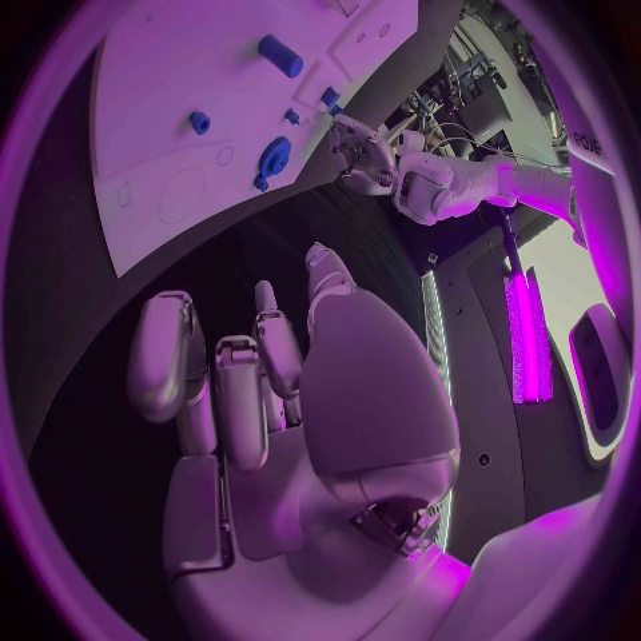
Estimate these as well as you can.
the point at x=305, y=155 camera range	332 millimeters
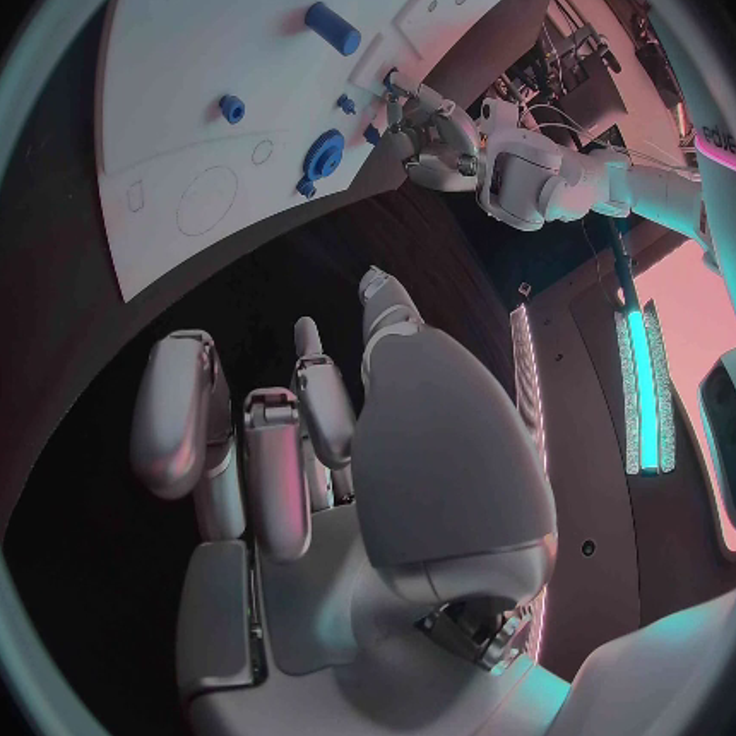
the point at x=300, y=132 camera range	188 millimeters
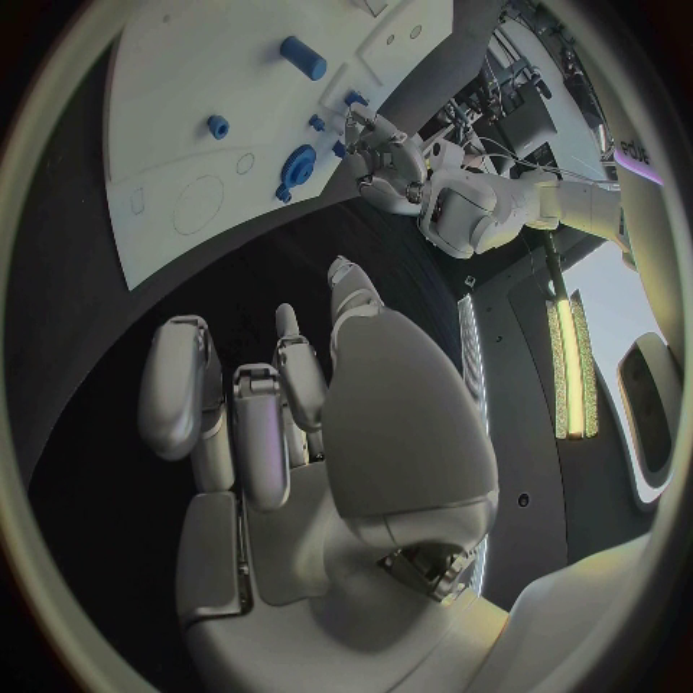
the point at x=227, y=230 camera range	250 millimeters
